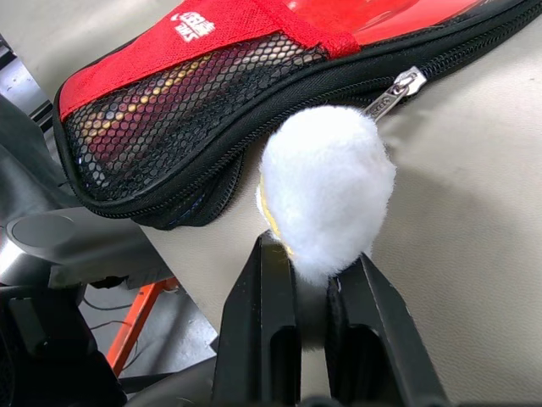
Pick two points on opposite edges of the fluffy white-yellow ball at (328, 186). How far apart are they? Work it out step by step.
Real size ~ 3.2 cm
Endpoints: (286, 121), (369, 248)
Size in the image = sqrt((369 - 286)**2 + (248 - 121)**2) = 152 px
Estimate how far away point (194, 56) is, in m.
0.157
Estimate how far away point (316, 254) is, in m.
0.068
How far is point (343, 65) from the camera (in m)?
0.128
